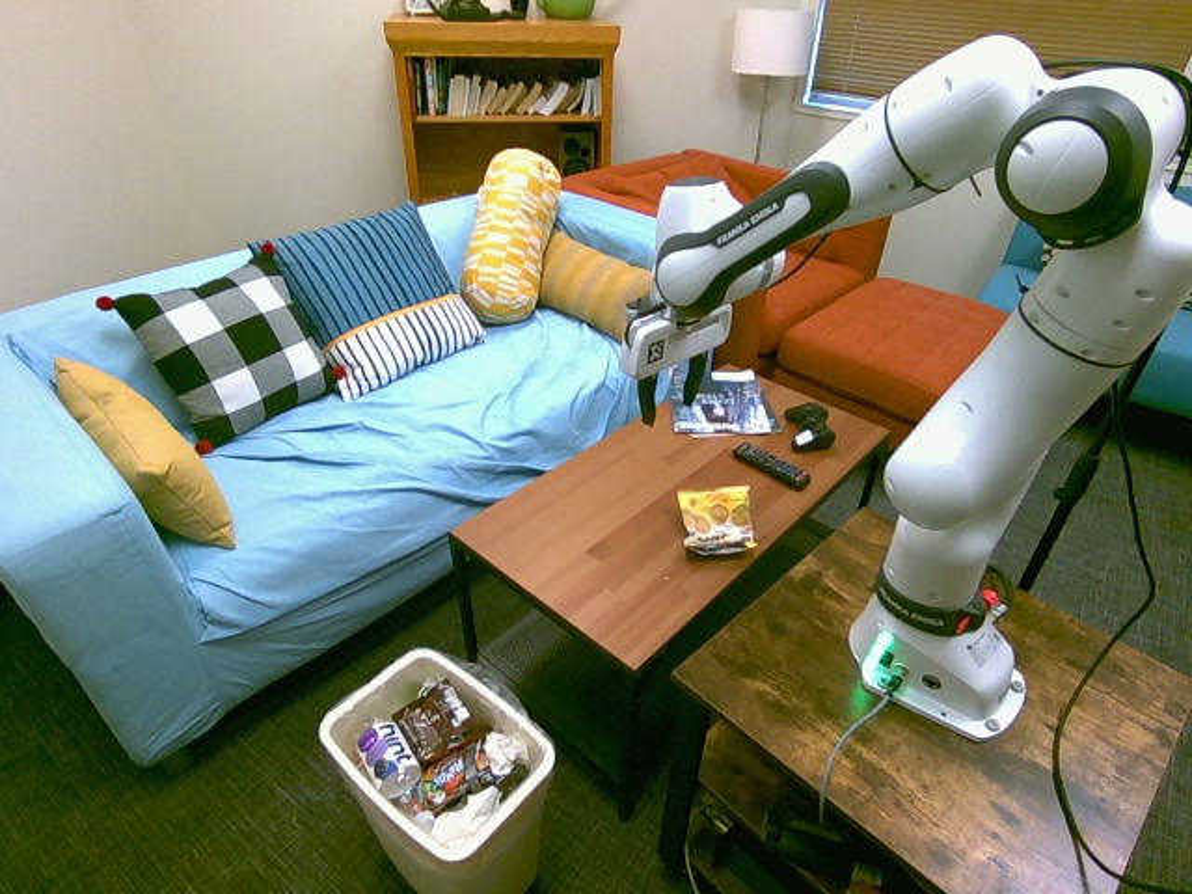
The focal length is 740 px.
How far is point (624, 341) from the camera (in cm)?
100.6
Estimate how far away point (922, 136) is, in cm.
67.1
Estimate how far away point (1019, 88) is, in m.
0.625
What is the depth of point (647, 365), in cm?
101.8
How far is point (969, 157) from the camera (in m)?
0.674
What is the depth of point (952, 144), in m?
0.664
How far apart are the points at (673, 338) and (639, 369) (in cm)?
7.2
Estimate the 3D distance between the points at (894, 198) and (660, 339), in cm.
37.0
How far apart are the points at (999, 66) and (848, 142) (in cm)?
13.7
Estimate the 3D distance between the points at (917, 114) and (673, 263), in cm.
28.6
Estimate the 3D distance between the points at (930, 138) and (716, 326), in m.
0.450
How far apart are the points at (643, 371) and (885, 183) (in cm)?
40.2
